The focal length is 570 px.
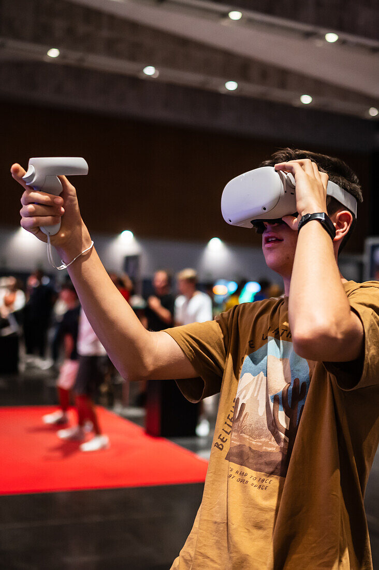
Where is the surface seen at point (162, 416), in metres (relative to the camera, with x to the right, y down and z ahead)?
(-0.25, 1.24, 5.37)

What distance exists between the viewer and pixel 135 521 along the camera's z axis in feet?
11.1

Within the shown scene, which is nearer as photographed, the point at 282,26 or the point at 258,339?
the point at 258,339

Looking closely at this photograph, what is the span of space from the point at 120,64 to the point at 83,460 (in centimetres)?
496

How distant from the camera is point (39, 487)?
152 inches

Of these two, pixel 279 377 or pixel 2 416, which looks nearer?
pixel 279 377

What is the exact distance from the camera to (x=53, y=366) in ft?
33.4

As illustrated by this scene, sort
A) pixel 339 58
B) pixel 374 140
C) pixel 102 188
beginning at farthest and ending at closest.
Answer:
1. pixel 374 140
2. pixel 102 188
3. pixel 339 58

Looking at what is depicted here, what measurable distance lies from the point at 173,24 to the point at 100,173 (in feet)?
16.0

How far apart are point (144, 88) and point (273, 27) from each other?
20.5ft

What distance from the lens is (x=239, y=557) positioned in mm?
1022

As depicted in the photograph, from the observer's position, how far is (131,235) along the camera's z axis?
11727 mm

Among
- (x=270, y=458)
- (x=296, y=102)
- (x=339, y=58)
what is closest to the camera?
(x=270, y=458)

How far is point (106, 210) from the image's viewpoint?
11453 millimetres

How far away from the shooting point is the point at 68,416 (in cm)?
599

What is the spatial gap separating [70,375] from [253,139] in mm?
8629

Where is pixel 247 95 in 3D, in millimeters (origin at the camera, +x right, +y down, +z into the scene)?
(897, -2923, 8734)

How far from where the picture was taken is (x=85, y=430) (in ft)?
17.9

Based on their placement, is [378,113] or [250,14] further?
[378,113]

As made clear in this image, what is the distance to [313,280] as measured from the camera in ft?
2.96

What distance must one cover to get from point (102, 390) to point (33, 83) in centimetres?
624

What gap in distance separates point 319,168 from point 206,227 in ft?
37.1

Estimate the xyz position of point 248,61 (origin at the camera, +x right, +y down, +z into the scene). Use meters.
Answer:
(0.81, -3.03, 7.71)
